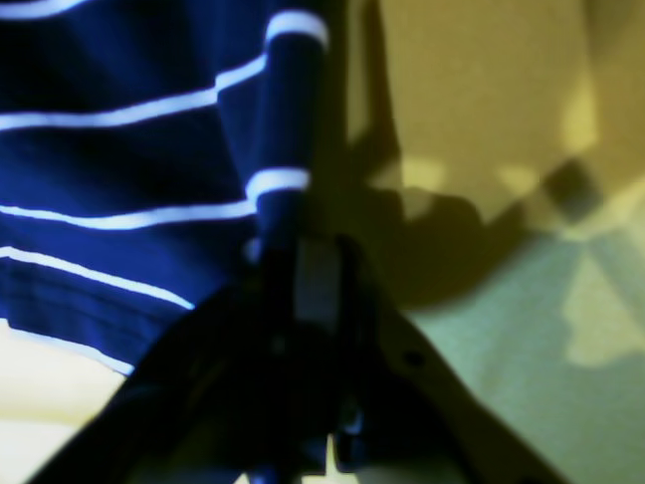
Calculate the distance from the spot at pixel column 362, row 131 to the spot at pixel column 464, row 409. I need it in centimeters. 7.5
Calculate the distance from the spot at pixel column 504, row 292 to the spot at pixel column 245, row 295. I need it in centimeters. 6.7
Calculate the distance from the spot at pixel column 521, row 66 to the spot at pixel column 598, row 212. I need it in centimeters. 3.4
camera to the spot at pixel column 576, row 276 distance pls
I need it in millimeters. 124
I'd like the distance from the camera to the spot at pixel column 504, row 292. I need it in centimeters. 13.1
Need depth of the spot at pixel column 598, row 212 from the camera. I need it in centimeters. 11.7
